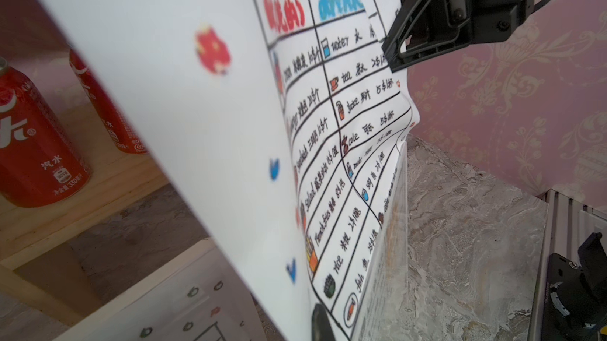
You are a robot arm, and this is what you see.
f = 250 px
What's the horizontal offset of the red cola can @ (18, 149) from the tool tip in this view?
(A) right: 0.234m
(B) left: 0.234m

(B)

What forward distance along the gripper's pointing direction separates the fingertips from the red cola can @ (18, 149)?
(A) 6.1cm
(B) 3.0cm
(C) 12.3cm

(C)

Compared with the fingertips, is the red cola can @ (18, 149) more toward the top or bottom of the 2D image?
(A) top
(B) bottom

(A)

